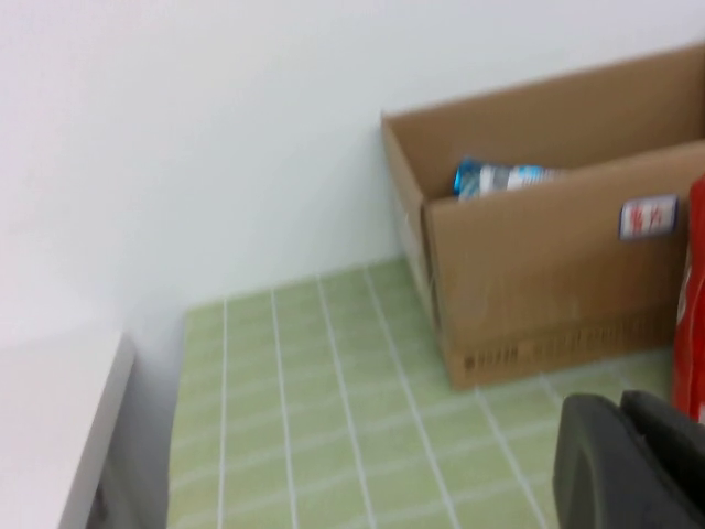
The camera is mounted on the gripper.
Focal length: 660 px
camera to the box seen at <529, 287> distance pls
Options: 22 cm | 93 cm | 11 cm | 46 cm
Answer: 46 cm
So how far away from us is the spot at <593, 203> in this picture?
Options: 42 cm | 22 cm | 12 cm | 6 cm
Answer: 42 cm
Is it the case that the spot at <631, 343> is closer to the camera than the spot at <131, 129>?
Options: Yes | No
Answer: Yes
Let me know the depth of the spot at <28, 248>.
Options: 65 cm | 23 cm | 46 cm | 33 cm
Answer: 65 cm
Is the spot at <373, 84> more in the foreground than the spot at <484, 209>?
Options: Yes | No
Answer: No
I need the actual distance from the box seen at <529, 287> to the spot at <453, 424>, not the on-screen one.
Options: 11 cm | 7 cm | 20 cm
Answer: 11 cm
